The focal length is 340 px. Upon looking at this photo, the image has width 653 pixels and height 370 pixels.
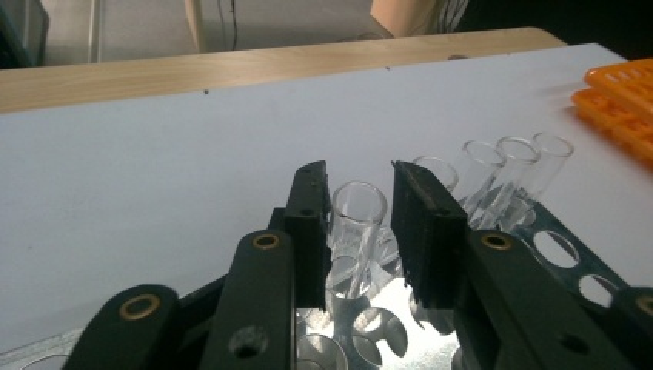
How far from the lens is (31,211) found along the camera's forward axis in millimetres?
199

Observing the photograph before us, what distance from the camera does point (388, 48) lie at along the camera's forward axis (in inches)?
17.97

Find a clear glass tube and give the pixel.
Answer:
[356, 232]

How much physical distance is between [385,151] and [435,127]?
0.068 meters

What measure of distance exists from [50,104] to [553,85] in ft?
1.776

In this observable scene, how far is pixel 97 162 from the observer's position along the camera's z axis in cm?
23.2

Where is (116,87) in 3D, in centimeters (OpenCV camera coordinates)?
(-20.4, -9.5, 32.3)

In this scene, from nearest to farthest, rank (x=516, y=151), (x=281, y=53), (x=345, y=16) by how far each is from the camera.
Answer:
(x=516, y=151) < (x=281, y=53) < (x=345, y=16)

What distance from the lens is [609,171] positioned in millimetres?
311

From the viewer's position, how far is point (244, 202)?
8.97 inches

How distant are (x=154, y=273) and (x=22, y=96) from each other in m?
0.243

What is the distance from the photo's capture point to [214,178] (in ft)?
0.782

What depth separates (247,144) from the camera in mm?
266

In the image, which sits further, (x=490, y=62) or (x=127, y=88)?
(x=490, y=62)

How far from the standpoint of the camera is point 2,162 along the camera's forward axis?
220 millimetres

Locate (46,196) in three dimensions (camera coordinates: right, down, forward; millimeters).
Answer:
(-175, 7, 208)

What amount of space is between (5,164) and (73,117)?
0.056 meters

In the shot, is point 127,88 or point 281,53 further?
point 281,53
